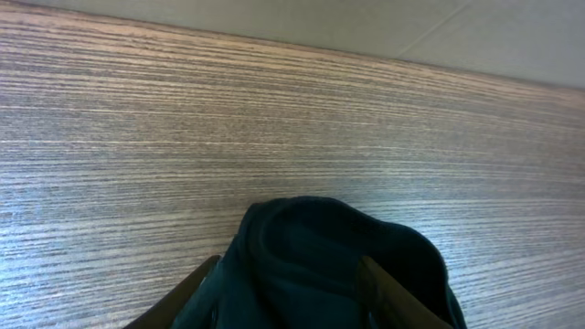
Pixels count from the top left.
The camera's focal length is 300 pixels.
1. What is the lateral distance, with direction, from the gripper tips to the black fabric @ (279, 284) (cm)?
0.6cm left.
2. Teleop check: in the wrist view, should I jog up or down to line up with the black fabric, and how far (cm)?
Offset is 3.8cm down.
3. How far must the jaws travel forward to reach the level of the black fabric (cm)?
Approximately 2.8cm.
